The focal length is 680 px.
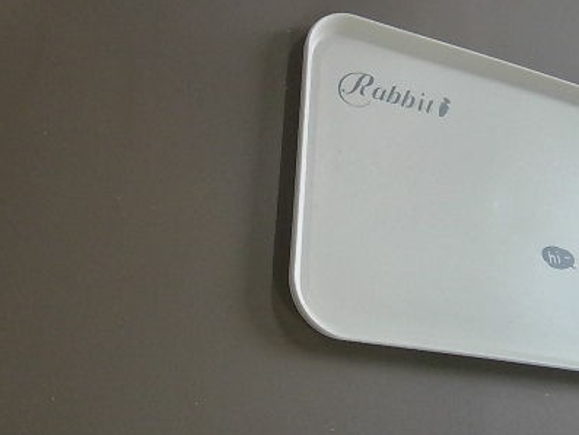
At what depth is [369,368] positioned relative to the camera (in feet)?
1.294

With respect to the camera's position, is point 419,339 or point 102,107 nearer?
point 102,107

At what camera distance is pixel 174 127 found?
396 millimetres

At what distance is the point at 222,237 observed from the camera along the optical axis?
38.6cm

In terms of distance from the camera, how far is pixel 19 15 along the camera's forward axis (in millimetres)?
382

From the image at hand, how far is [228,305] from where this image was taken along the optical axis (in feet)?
1.230

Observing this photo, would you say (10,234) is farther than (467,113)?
No

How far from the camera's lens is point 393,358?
15.83 inches

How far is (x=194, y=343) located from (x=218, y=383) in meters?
0.024

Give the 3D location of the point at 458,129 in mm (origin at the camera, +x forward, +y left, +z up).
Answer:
(475, -119, 62)

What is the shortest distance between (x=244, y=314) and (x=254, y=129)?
0.115 metres

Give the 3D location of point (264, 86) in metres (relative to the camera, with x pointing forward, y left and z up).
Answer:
(0.428, 0.016, 0.083)

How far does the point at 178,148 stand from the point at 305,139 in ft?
0.256

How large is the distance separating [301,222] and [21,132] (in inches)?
6.34

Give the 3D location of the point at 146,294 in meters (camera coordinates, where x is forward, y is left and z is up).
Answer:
(0.360, 0.075, -0.040)

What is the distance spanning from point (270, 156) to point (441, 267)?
0.130 m

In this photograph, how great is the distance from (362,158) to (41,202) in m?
0.197

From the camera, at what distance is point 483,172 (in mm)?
470

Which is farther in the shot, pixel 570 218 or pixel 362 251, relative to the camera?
pixel 570 218

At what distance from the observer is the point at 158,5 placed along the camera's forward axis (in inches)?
16.43

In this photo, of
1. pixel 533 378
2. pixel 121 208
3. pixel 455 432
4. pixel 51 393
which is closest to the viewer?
pixel 51 393

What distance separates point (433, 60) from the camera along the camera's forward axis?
485 mm

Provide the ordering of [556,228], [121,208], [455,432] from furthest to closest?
[556,228] → [455,432] → [121,208]
